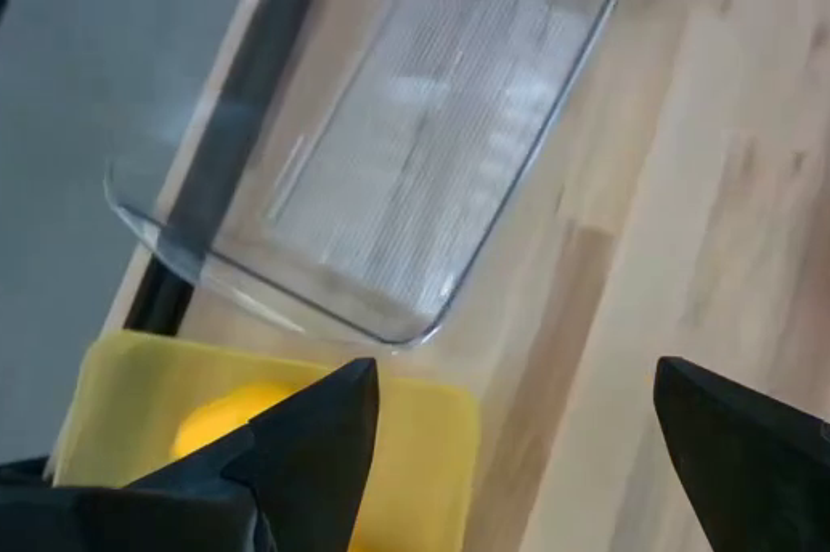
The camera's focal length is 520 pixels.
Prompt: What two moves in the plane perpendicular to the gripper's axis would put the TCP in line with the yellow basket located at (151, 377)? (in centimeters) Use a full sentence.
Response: To center the yellow basket located at (151, 377) on the tool axis, the gripper moves 18 cm to the left and 8 cm down.

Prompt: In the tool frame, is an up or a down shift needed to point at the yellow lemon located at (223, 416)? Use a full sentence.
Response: In the gripper frame, the vertical direction toward the yellow lemon located at (223, 416) is down.

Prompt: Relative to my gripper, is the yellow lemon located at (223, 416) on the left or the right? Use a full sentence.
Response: To reach the yellow lemon located at (223, 416), the hand has to go left.

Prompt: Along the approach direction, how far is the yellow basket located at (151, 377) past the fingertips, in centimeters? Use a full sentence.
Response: The approach-axis offset between the TCP and the yellow basket located at (151, 377) is 15 cm.

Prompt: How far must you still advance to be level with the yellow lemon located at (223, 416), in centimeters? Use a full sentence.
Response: The remaining forward travel before the fingers are even with the yellow lemon located at (223, 416) is 12 cm.

